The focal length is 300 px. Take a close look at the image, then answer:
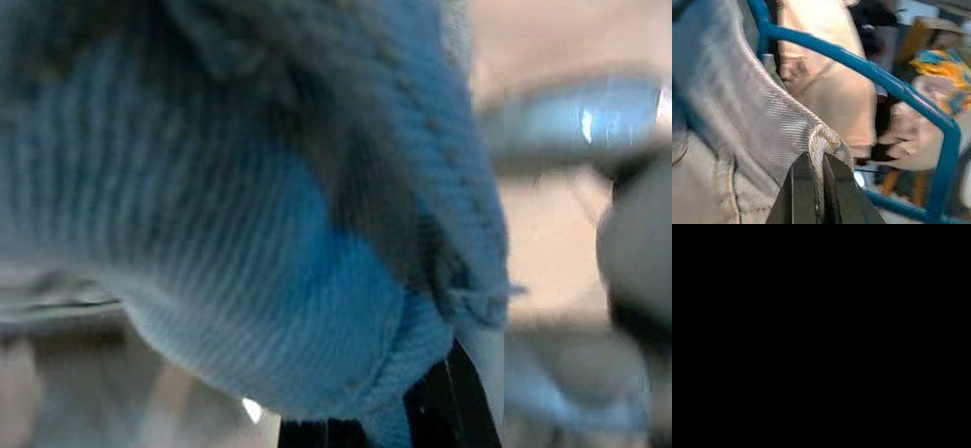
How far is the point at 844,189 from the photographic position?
0.276ft

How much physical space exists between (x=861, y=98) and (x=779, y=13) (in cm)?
21.9

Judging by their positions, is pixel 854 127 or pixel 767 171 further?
pixel 854 127

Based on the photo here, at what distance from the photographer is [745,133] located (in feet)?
0.41

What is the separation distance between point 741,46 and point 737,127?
3.6cm

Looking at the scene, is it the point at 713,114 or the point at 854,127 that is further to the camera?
the point at 854,127

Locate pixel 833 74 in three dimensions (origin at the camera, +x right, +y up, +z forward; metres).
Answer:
(0.019, 0.066, 0.523)

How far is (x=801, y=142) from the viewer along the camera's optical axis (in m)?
0.11

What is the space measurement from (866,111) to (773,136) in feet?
1.62

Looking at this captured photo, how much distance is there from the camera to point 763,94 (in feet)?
0.39

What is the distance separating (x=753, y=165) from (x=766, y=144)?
0.01m

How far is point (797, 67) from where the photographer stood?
510 millimetres

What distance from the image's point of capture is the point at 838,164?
0.312 feet

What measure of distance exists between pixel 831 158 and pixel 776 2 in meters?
0.50

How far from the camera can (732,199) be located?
119 mm

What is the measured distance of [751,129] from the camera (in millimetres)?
124

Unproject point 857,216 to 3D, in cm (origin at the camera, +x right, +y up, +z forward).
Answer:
(0.9, -2.7, 7.7)

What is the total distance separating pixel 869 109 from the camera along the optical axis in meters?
0.60

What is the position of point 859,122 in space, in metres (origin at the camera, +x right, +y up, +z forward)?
(0.072, -0.021, 0.591)

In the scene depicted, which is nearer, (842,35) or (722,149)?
(722,149)

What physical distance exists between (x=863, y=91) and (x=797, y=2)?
20.3cm
